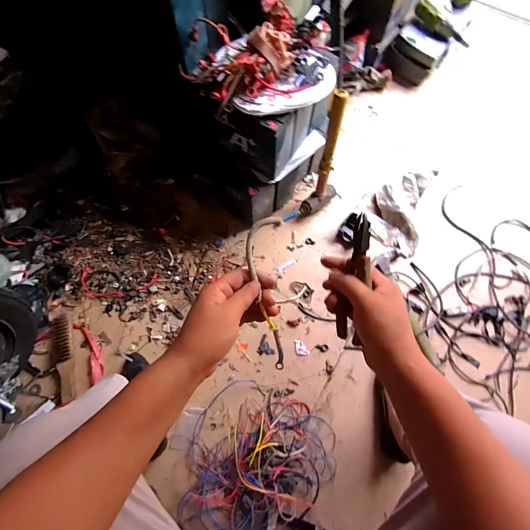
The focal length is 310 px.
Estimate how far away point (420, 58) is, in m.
1.027
